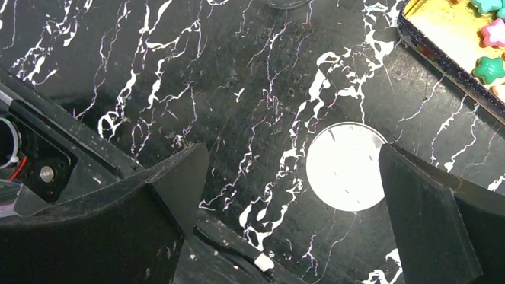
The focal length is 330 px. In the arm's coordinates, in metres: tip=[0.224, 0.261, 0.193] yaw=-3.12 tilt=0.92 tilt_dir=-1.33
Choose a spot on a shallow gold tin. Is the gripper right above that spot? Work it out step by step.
Shallow gold tin: pixel (449, 21)
Where the gripper would land: (340, 131)
Error right in the picture ≈ 0.098 m
Error up in the picture ≈ 0.098 m
Picture right, in the arm's axes = (cos(yaw), sin(yaw)) = (cos(-3.12), sin(-3.12)) = (-1.000, -0.022)
Picture up, in the arm's axes = (-sin(yaw), cos(yaw)) = (0.022, -1.000)
Move = error right × picture right + error up × picture up = 0.098 × (-1.000, -0.022) + 0.098 × (0.022, -1.000) = (-0.096, -0.100) m
Goal = tip + move = (0.224, 0.261) + (-0.096, -0.100) = (0.128, 0.161) m
Distance to move = √((-0.096)² + (-0.100)²) = 0.139 m
Lined up (within 0.02 m)? 0.139 ≥ 0.02, so no
